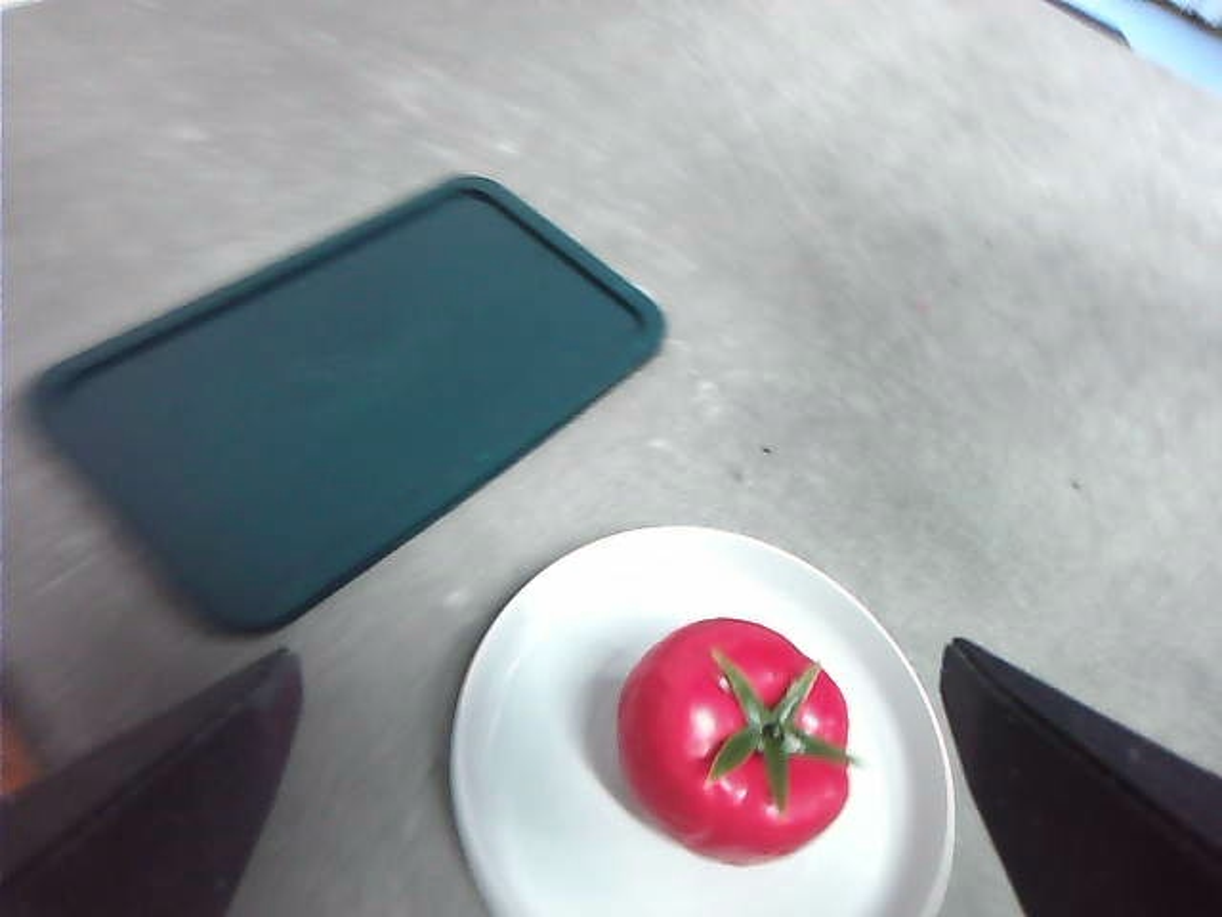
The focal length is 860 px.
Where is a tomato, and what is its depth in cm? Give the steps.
Position in the image: (732, 721)
Edges: (734, 619), (734, 862)
Size in the image = 862 - 619 = 243 px
Physical size ~ 7.9 cm
Distance = focal length * physical size / size in the image = 860 * 7.9 / 243 = 28.0 cm
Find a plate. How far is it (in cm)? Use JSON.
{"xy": [558, 839], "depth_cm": 30.7}
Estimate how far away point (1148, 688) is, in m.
0.394
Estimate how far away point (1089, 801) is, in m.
0.089
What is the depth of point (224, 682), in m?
0.109
